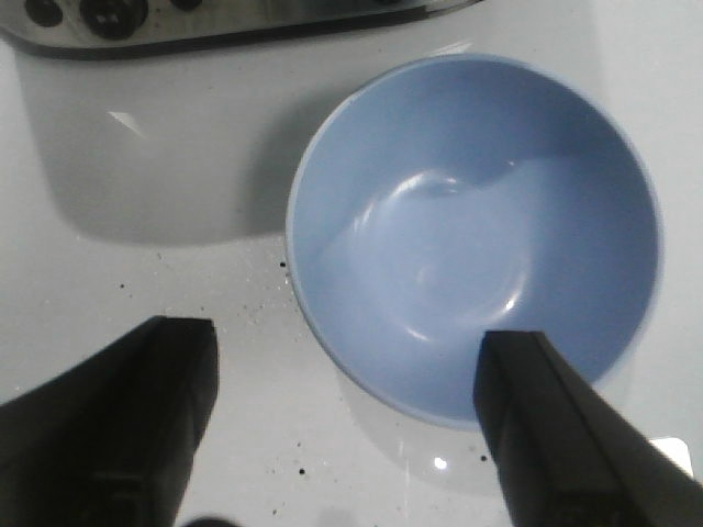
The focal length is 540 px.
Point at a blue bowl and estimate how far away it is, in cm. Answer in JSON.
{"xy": [467, 202], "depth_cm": 25.6}
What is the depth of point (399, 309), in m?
0.249
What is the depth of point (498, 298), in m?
0.249
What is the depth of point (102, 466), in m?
0.073
